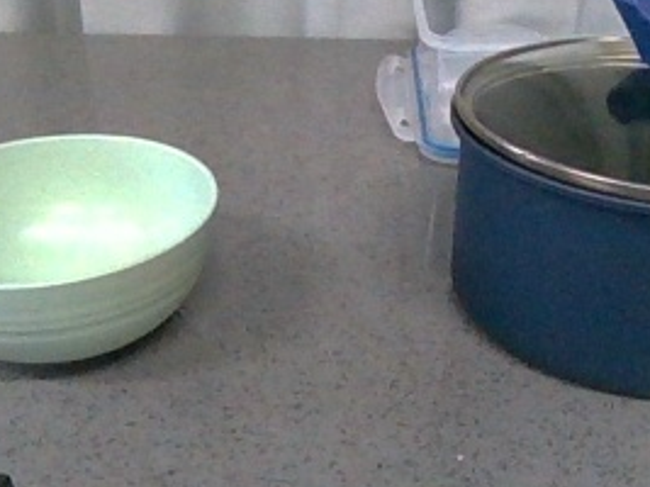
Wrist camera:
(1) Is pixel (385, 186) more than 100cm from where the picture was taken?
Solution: No
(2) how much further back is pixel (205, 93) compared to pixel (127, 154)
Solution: Approximately 21.9cm
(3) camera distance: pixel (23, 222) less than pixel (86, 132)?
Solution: Yes
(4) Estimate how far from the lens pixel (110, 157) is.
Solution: Approximately 44.8cm
